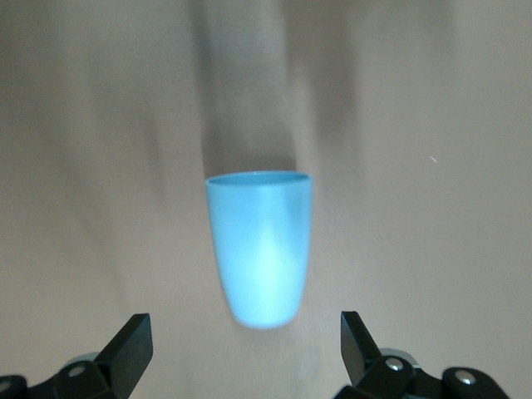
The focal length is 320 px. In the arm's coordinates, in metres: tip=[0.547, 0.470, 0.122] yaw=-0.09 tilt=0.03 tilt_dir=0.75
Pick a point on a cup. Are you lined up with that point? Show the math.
Cup: at (260, 244)
Where the gripper would land: (249, 277)
Offset right in the picture ≈ 0.008 m
Offset up in the picture ≈ 0.024 m
Picture right, in the arm's axes = (cos(yaw), sin(yaw)) = (cos(-0.09), sin(-0.09)) = (0.996, -0.090)
Picture up, in the arm's axes = (-sin(yaw), cos(yaw)) = (0.090, 0.996)
Move = offset right × picture right + offset up × picture up = 0.008 × (0.996, -0.090) + 0.024 × (0.090, 0.996) = (0.010, 0.023) m
Target = tip + move = (0.547, 0.470) + (0.010, 0.023) = (0.557, 0.493) m
Distance to move = √(0.010² + 0.023²) = 0.025 m
Lined up (within 0.02 m)? 0.025 ≥ 0.02, so no
